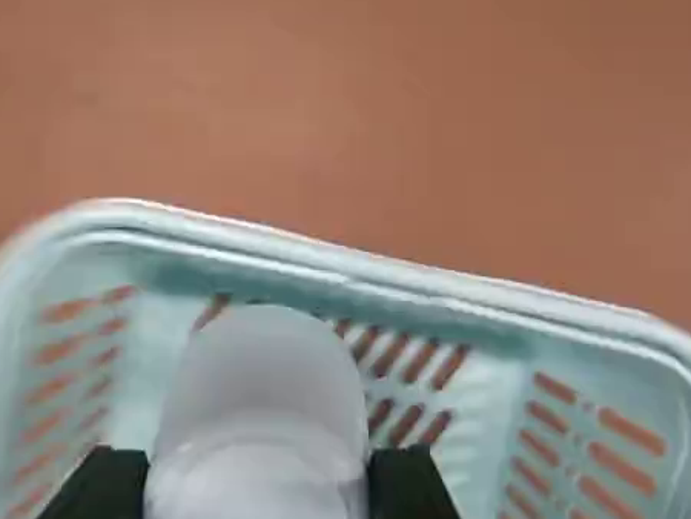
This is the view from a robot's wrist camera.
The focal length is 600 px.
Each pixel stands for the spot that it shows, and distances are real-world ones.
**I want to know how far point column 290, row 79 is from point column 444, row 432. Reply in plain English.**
In the real scene, point column 290, row 79 and point column 444, row 432 are separated by 23.0 centimeters, point to point.

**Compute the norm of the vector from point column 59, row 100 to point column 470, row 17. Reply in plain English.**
The estimated distance from point column 470, row 17 to point column 59, row 100 is 24.1 centimeters.

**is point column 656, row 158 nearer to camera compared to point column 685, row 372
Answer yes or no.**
no

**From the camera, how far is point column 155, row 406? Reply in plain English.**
In this image, the depth of point column 155, row 406 is roughly 34.6 centimeters.

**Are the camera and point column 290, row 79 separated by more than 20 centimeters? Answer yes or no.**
yes

